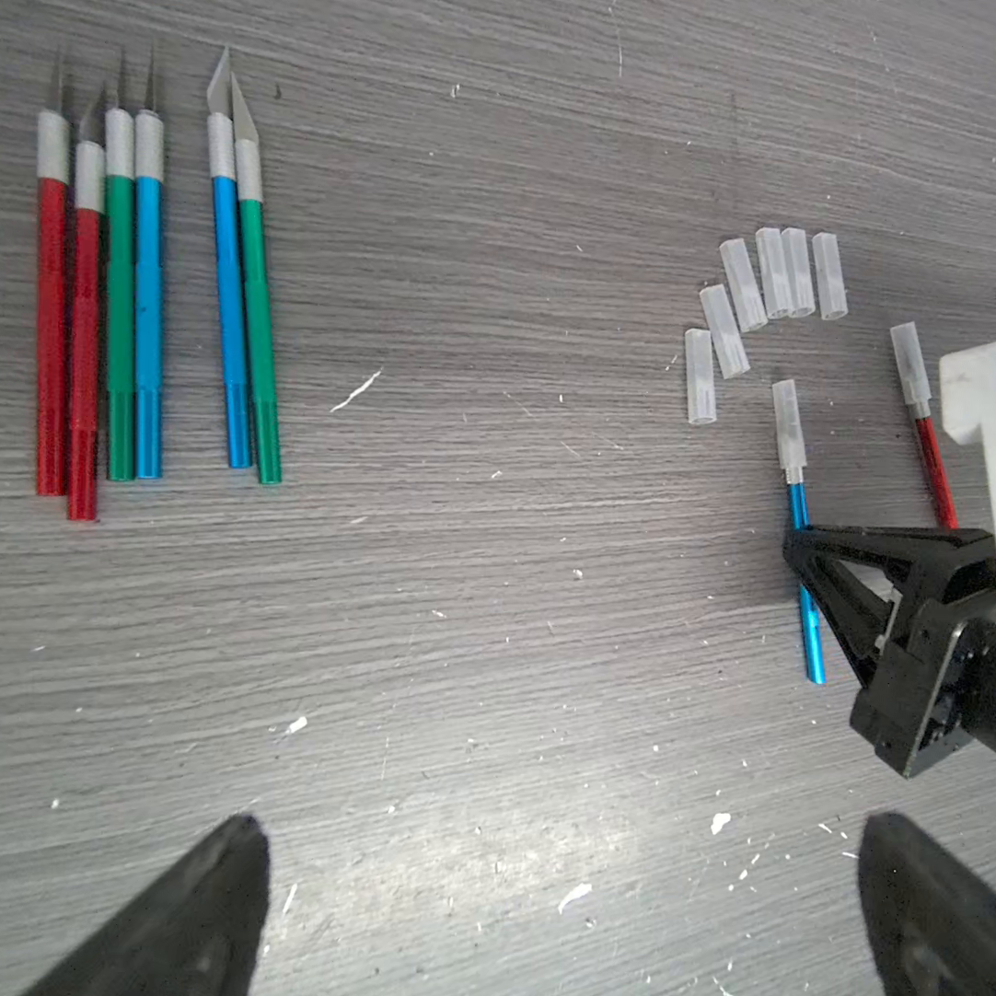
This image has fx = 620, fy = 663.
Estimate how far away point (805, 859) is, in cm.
30.5
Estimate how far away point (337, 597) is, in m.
0.229
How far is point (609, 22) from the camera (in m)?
0.283
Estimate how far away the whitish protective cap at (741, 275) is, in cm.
28.4
